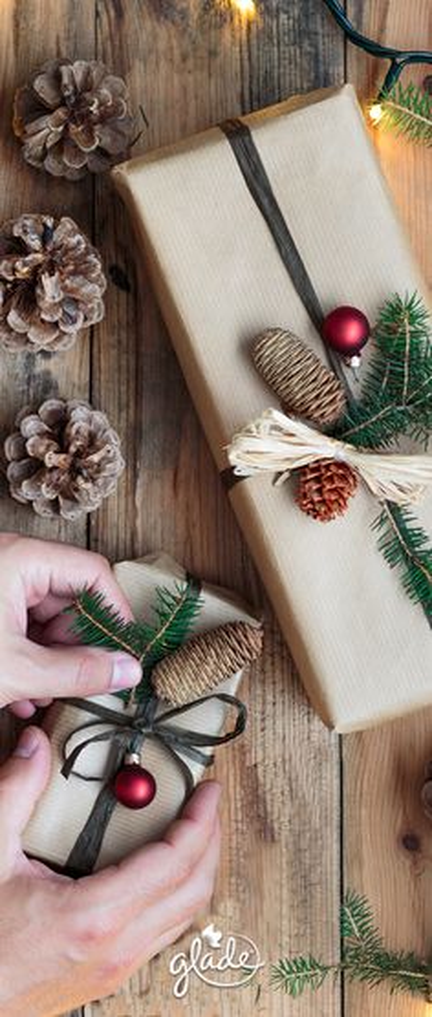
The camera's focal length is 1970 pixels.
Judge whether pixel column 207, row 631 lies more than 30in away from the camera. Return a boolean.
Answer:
true
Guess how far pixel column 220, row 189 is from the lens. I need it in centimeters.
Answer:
101.5cm
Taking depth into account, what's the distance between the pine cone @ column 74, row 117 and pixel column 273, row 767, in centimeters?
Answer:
37.0cm
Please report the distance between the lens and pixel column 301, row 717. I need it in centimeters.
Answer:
108.9cm
